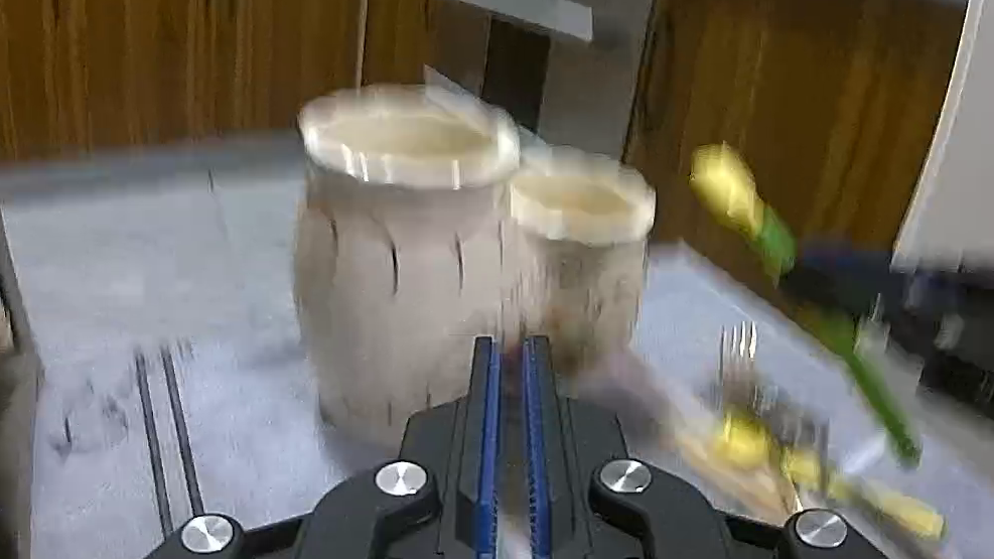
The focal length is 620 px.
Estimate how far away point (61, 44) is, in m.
1.214
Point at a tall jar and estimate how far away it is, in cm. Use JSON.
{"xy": [404, 236], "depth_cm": 20.4}
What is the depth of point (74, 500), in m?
0.189
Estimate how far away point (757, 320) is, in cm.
39.4
